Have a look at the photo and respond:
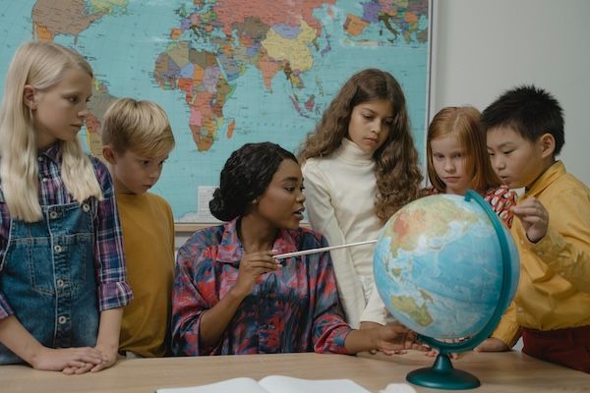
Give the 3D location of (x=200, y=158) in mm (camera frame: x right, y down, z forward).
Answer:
(-410, -164, 2906)

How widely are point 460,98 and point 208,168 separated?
1252 mm

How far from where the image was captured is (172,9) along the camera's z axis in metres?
2.82

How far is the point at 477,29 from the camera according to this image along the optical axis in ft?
10.5

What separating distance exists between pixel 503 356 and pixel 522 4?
212cm

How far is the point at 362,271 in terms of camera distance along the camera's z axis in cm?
206

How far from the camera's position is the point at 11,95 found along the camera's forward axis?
1587 millimetres

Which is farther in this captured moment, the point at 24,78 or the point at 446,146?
the point at 446,146

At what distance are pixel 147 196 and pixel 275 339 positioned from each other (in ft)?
2.03

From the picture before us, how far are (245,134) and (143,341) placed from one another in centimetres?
130

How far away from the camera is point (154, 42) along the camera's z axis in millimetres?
2812

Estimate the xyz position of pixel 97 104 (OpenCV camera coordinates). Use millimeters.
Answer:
(-811, -378, 2766)

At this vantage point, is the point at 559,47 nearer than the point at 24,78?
No

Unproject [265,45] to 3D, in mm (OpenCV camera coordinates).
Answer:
(-132, -662, 2949)

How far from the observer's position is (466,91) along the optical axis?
3.22 metres

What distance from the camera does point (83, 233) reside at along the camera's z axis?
160 centimetres

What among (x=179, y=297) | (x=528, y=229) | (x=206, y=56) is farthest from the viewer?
(x=206, y=56)

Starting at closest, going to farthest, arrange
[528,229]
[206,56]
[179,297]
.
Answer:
[528,229]
[179,297]
[206,56]

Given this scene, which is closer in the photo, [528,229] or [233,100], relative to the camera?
[528,229]

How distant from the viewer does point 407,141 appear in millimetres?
2227

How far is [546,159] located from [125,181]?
1179mm

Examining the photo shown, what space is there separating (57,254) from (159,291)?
1.39 feet

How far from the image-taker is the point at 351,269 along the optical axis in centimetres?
198
